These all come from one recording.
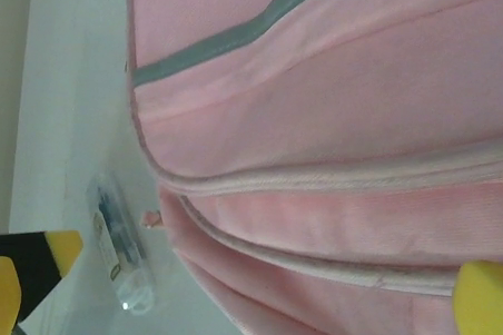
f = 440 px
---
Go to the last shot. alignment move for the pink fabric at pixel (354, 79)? The in-plane displacement between the gripper axis and the pink fabric at pixel (354, 79) amounts to 33 millimetres right and 28 millimetres up.
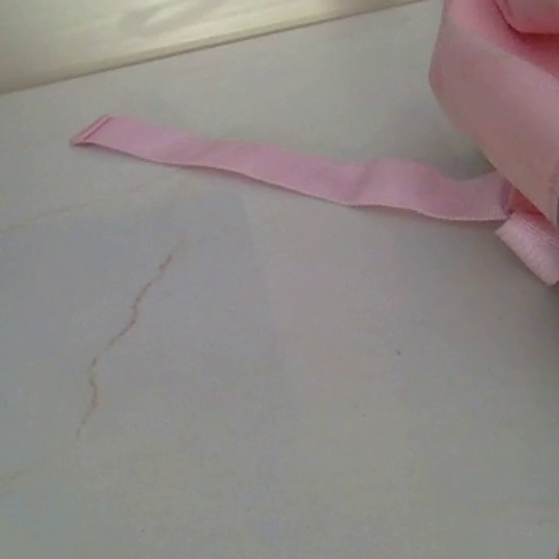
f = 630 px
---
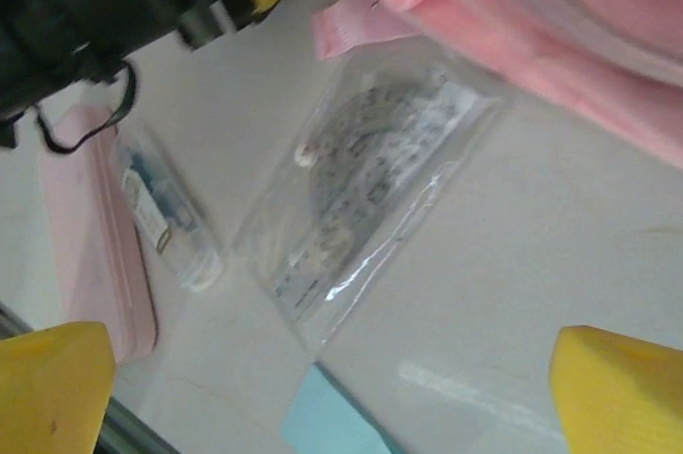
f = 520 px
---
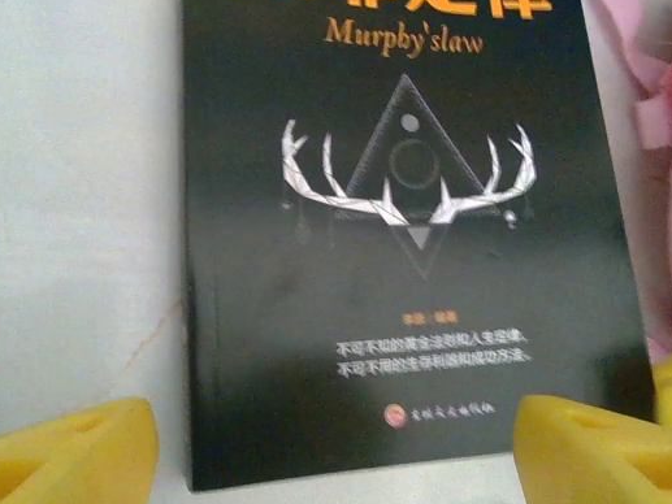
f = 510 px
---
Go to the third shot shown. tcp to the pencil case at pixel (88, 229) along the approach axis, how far The approach-axis offset between the TCP and the pencil case at pixel (88, 229) is 258 millimetres.
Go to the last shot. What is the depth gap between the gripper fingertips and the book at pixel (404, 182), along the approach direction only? The along-axis distance from the fingertips to the book at pixel (404, 182) works out to 86 millimetres.
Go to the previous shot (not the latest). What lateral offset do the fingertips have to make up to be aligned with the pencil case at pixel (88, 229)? I need to move sideways to line up with the pencil case at pixel (88, 229), and the move is 183 millimetres left.
